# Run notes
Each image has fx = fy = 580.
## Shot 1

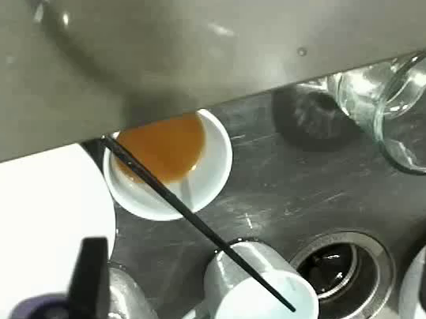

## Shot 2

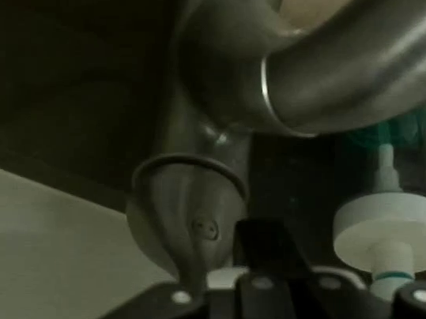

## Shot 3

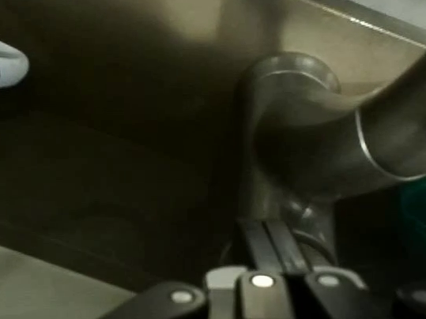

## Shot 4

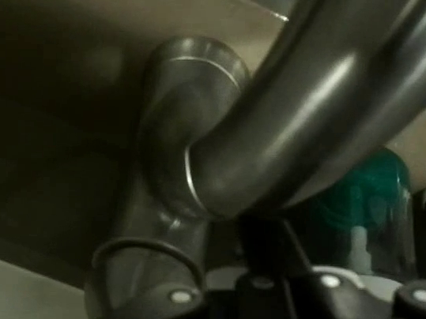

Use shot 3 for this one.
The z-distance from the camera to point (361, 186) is 20.3 cm.
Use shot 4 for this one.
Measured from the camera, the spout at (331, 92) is 11.5 cm away.
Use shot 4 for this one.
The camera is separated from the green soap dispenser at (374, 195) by 35.8 cm.
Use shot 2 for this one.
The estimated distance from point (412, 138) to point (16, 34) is 24.0 cm.
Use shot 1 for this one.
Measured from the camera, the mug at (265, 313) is 49.8 cm away.
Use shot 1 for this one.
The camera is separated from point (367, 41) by 27.1 cm.
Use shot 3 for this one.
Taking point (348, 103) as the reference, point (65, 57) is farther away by 15.5 cm.
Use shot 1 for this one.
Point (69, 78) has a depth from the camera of 24.7 cm.
